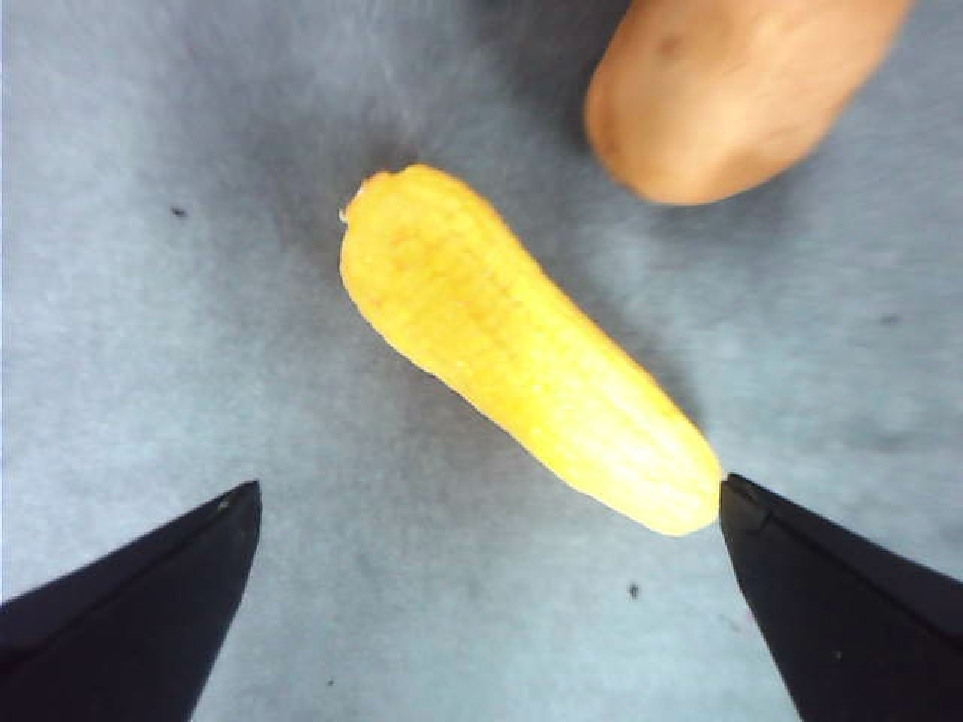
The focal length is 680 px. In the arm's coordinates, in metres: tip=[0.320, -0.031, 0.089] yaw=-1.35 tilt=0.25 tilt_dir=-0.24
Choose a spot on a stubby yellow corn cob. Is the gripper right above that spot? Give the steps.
Stubby yellow corn cob: at (519, 345)
Spot straight below the gripper: (464, 416)
Offset right in the image ≈ 0.011 m
Offset up in the image ≈ 0.026 m
Image right, in the arm's axes = (cos(yaw), sin(yaw)) = (cos(-1.35), sin(-1.35)) = (0.219, -0.976)
Image up, in the arm's axes = (-sin(yaw), cos(yaw)) = (0.976, 0.219)
Move = offset right × image right + offset up × image up = 0.011 × (0.219, -0.976) + 0.026 × (0.976, 0.219) = (0.028, -0.005) m
Target = tip + move = (0.320, -0.031) + (0.028, -0.005) = (0.348, -0.036) m
Length of the move = √(0.028² + (-0.005)²) = 0.028 m
Lined up (within 0.02 m)? 0.028 ≥ 0.02, so no
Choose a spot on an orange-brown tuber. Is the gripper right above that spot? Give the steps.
Orange-brown tuber: at (730, 89)
Spot straight below the gripper: (464, 416)
Offset right in the image ≈ 0.057 m
Offset up in the image ≈ 0.085 m
Image right, in the arm's axes = (cos(yaw), sin(yaw)) = (cos(-1.35), sin(-1.35)) = (0.219, -0.976)
Image up, in the arm's axes = (-sin(yaw), cos(yaw)) = (0.976, 0.219)
Move = offset right × image right + offset up × image up = 0.057 × (0.219, -0.976) + 0.085 × (0.976, 0.219) = (0.095, -0.037) m
Target = tip + move = (0.320, -0.031) + (0.095, -0.037) = (0.415, -0.068) m
Length of the move = √(0.095² + (-0.037)²) = 0.102 m
Lined up (within 0.02 m)? 0.102 ≥ 0.02, so no
